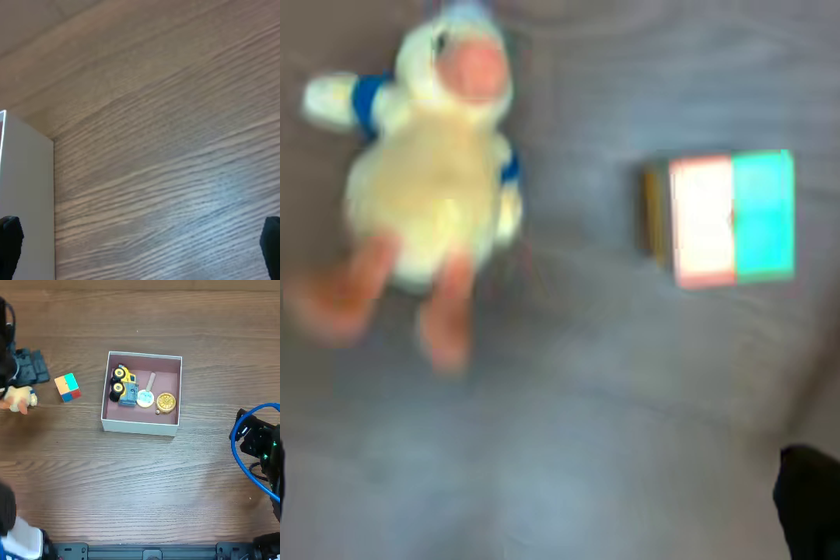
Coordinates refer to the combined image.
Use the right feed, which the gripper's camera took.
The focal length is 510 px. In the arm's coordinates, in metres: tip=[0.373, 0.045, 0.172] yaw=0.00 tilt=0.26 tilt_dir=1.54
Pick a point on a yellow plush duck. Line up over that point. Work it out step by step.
Yellow plush duck: at (430, 178)
Going straight down, the gripper lands at: (528, 277)
Gap right in the image ≈ -0.040 m
Gap up in the image ≈ 0.052 m
Image right, in the arm's axes = (cos(yaw), sin(yaw)) = (cos(0.00), sin(0.00)) = (1.000, 0.000)
Image up, in the arm's axes = (-sin(yaw), cos(yaw)) = (0.000, 1.000)
Move = gap right × image right + gap up × image up = -0.040 × (1.000, 0.000) + 0.052 × (0.000, 1.000) = (-0.040, 0.052) m
Target = tip + move = (0.373, 0.045) + (-0.040, 0.052) = (0.333, 0.097) m
Length of the move = √((-0.040)² + 0.052²) = 0.066 m
Lined up before moving (within 0.02 m)? 0.066 ≥ 0.02, so no
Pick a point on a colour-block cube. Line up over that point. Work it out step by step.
Colour-block cube: at (730, 218)
Going straight down, the gripper lands at: (528, 277)
Gap right in the image ≈ 0.085 m
Gap up in the image ≈ 0.037 m
Image right, in the arm's axes = (cos(yaw), sin(yaw)) = (cos(0.00), sin(0.00)) = (1.000, 0.000)
Image up, in the arm's axes = (-sin(yaw), cos(yaw)) = (0.000, 1.000)
Move = gap right × image right + gap up × image up = 0.085 × (1.000, 0.000) + 0.037 × (0.000, 1.000) = (0.085, 0.037) m
Target = tip + move = (0.373, 0.045) + (0.085, 0.037) = (0.458, 0.082) m
Length of the move = √(0.085² + 0.037²) = 0.093 m
Lined up before moving (within 0.02 m)? 0.093 ≥ 0.02, so no
